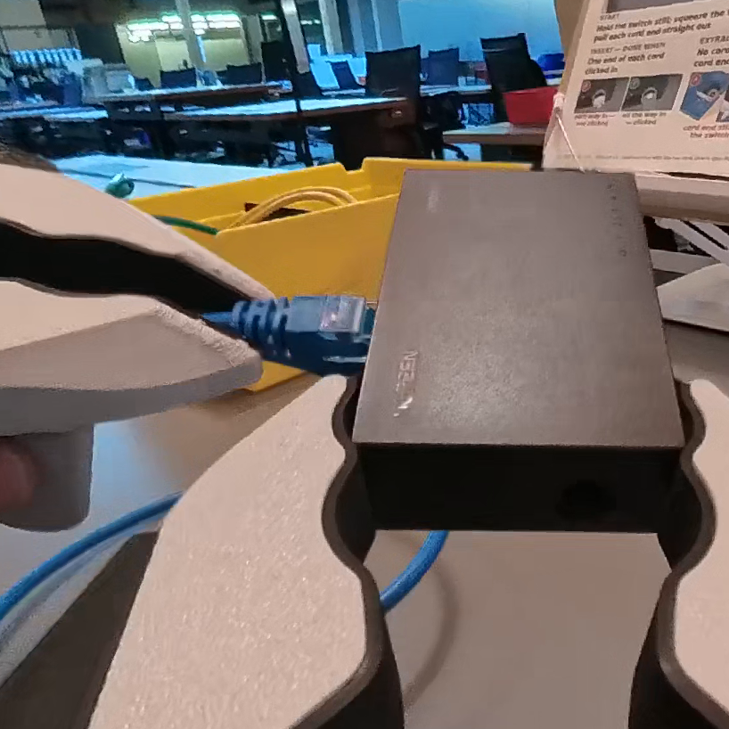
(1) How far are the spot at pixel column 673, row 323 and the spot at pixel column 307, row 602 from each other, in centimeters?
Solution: 48 centimeters
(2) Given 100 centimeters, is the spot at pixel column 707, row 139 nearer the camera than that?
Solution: yes
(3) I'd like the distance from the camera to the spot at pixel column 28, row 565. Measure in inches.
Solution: 13 inches
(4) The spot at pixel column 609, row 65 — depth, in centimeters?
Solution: 49 centimeters
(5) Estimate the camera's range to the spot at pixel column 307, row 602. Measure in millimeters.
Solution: 82 millimeters
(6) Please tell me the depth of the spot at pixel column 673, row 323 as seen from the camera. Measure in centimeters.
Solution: 50 centimeters
